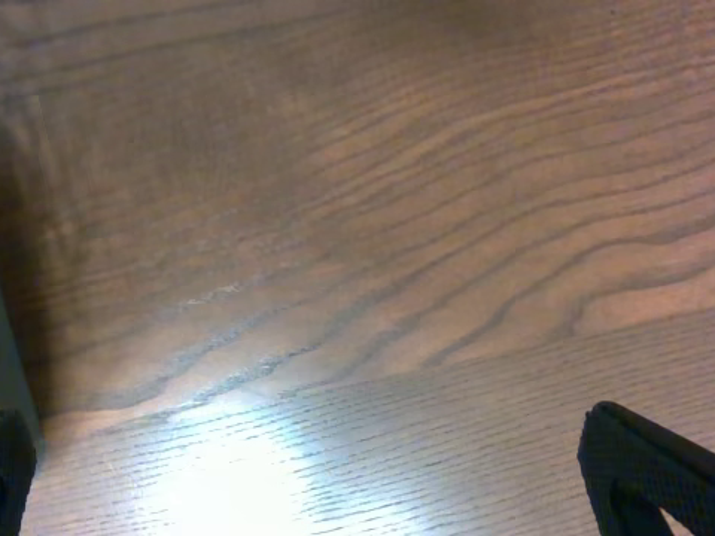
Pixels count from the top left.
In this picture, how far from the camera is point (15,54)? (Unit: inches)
About 9.6 inches.
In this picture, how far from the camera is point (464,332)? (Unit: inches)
About 10.2 inches.
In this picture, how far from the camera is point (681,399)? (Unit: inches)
About 10.3 inches.
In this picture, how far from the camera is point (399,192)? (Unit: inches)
About 9.9 inches.
